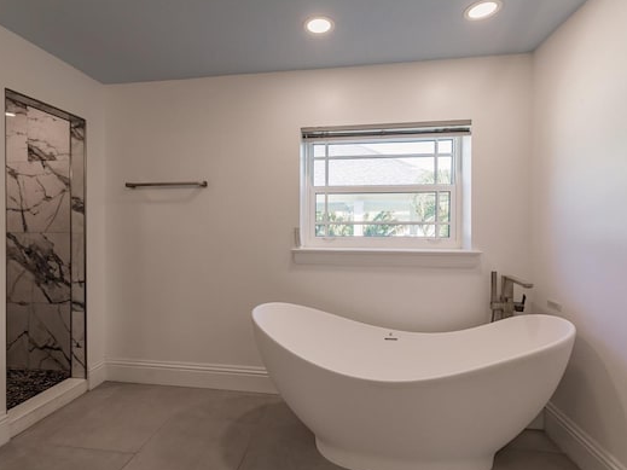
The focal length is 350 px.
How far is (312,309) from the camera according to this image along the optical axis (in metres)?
2.11

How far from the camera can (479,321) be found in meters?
2.17

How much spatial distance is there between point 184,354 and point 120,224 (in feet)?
3.39

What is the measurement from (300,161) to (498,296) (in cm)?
147

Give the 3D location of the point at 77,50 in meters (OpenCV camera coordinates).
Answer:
(-1.37, -1.07, 1.92)

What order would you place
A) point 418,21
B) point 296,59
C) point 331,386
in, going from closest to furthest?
point 331,386 → point 418,21 → point 296,59

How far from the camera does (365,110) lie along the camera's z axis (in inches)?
87.5

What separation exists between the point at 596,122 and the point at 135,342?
2945 mm

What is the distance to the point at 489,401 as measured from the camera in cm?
138

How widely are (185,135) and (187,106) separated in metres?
0.20

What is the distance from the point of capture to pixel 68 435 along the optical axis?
1783 millimetres

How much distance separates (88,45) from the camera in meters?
1.87

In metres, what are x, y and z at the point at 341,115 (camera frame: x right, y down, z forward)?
(0.17, -0.78, 2.24)

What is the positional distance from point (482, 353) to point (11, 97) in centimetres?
294

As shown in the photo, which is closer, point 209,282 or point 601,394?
point 601,394

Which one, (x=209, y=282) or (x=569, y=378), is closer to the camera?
(x=569, y=378)

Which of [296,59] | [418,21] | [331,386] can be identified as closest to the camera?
[331,386]

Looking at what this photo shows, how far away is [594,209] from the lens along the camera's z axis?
63.5 inches

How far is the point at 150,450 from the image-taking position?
1.69m

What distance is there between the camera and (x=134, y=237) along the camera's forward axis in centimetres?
239

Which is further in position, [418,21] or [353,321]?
[353,321]

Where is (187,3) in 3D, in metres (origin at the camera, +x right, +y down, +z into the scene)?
(-0.58, -1.06, 1.53)

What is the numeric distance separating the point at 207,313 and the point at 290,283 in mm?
626
